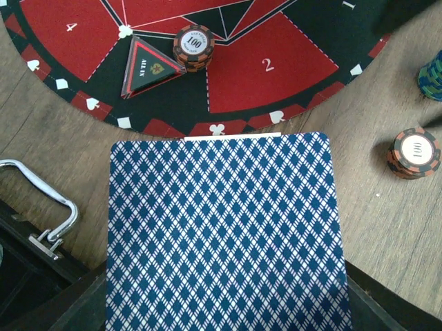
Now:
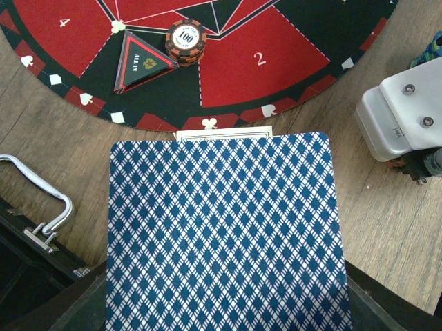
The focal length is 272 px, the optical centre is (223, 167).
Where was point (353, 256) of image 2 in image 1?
[363, 266]
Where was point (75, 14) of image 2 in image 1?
[82, 19]
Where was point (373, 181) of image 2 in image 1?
[382, 189]
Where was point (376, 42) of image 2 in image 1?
[385, 49]
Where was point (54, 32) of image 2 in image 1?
[61, 36]
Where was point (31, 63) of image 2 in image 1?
[37, 67]
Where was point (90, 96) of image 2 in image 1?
[97, 101]
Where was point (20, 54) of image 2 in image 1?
[26, 58]
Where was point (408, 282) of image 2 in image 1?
[419, 293]
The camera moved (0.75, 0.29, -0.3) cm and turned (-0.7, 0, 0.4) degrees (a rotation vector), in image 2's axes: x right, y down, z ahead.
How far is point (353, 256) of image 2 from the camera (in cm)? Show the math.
In image 1: (363, 266)
Lens distortion: small
With the camera's turn undone = (363, 266) rotated by (0.7, 0, -0.4) degrees = (363, 261)
Disparity in x = 363 - 353 = 10 px
Pixels from centre = 363 - 223 = 140 px
Depth = (focal length * move right - pixels from centre * move ahead) / disparity = (272 * 0.75 - 140 * (-0.3)) / 10 = (204 - (-42)) / 10 = 246 / 10 = 24.6 cm
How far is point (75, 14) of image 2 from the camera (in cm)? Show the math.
In image 1: (82, 19)
Lens distortion: small
With the camera's turn undone = (82, 19) rotated by (0.7, 0, -0.4) degrees = (80, 16)
Disparity in x = 80 - 75 = 5 px, too small to triangulate
Depth by eye: about 29.8 cm
